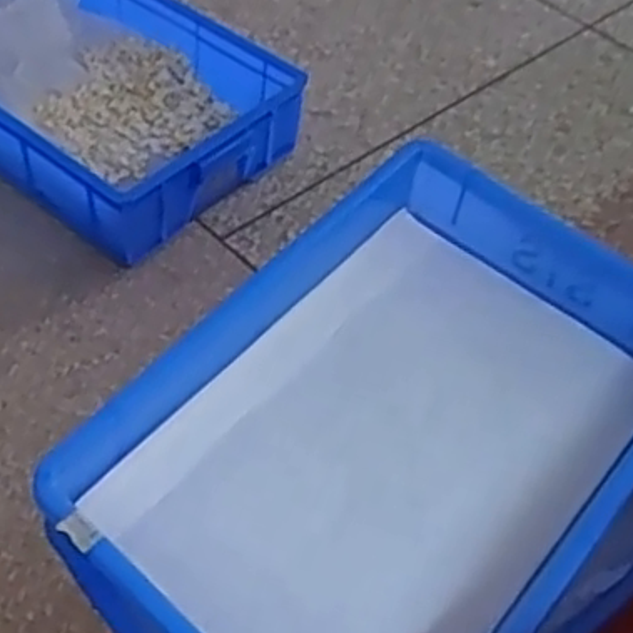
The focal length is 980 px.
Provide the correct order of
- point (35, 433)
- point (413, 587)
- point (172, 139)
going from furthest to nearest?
point (172, 139)
point (35, 433)
point (413, 587)

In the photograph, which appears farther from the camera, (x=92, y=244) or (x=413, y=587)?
(x=92, y=244)

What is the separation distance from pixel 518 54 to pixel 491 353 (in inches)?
57.37

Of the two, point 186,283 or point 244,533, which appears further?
point 186,283

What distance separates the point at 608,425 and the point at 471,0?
175.1cm

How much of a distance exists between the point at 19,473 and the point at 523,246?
78.0 centimetres

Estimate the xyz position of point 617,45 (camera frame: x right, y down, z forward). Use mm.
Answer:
(603, -545, 1993)

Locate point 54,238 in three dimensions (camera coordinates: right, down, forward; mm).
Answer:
(-407, -122, 1500)

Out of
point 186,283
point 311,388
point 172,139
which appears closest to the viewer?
point 311,388

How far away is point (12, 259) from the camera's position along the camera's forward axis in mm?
1464

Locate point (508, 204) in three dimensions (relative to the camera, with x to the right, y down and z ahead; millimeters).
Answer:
(133, -78, 689)

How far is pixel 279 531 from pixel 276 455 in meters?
0.05

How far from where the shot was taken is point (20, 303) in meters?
1.41

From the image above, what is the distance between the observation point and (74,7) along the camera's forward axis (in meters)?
1.81

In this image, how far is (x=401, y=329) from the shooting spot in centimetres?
66.3

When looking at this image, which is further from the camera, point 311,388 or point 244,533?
point 311,388

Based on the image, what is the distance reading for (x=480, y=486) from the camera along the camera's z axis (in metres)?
0.61

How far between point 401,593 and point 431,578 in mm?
21

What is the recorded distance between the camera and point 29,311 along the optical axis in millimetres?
1395

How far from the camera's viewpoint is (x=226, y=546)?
0.56 meters

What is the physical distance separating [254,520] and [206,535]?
0.101 ft

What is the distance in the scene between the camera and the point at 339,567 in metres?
0.57

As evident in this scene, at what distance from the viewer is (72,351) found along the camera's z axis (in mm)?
1352
